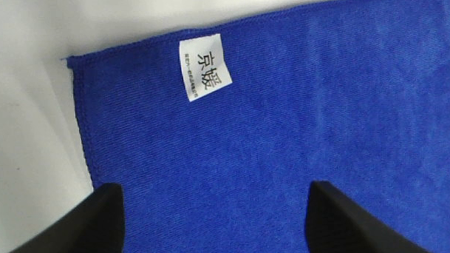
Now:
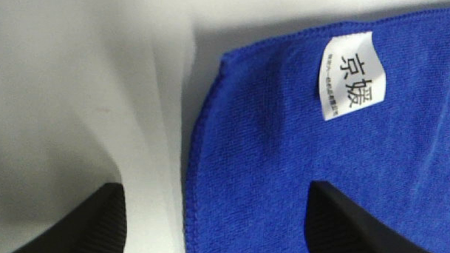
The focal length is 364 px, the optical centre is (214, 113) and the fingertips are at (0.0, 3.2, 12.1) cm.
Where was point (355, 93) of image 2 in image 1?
[206, 79]
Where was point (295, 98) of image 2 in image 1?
[168, 88]
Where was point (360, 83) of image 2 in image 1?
[209, 71]
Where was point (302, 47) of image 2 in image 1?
[155, 50]
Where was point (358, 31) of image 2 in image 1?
[201, 35]
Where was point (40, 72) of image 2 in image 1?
out of view
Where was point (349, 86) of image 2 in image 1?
[203, 75]
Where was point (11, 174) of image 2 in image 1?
out of view
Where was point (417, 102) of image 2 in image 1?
[289, 84]
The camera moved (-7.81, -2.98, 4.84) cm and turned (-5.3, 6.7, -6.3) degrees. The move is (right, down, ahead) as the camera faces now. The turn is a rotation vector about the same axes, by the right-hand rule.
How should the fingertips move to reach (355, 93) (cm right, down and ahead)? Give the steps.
In image 1: (206, 79)
Lens distortion: small
With the camera's turn undone = (206, 79) rotated by (5.3, -6.7, 6.3) degrees = (169, 41)
Parallax in x = 169 - 355 = -186 px
Pixels from centre = 169 - 214 = -45 px
Depth = (focal length · move right - pixels from centre · move ahead) / parallax = (364 · (-7.81) - (-45) · 4.84) / (-186) = (-2842.84 - (-217.8)) / (-186) = -2625.04 / (-186) = 14.1 cm
Right of the camera = (x - centre x) · depth / focal length = (355 - 214) · 14.1 / 364 = 5.5 cm
Down from the camera = (y - centre y) · depth / focal length = (93 - 113) · 14.1 / 364 = -0.8 cm
Offset = (right, down, depth) - fingertips = (5.5, -0.8, 14.1) - (0.0, 3.2, 12.1) = (5.5, -4.0, 2.0) cm
Would the fingertips close on that exact spot? no
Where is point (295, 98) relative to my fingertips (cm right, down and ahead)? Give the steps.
In image 1: (168, 88)
Lens distortion: small
With the camera's turn undone = (168, 88) rotated by (5.3, -6.7, 6.3) degrees = (128, 45)
Parallax in x = 128 - 295 = -167 px
Pixels from centre = 128 - 214 = -86 px
Depth = (focal length · move right - pixels from centre · move ahead) / parallax = (364 · (-7.81) - (-86) · 4.84) / (-167) = (-2842.84 - (-416.24)) / (-167) = -2426.6 / (-167) = 14.5 cm
Right of the camera = (x - centre x) · depth / focal length = (295 - 214) · 14.5 / 364 = 3.2 cm
Down from the camera = (y - centre y) · depth / focal length = (98 - 113) · 14.5 / 364 = -0.6 cm
Offset = (right, down, depth) - fingertips = (3.2, -0.6, 14.5) - (0.0, 3.2, 12.1) = (3.2, -3.8, 2.4) cm
Would the fingertips close on that exact spot? no
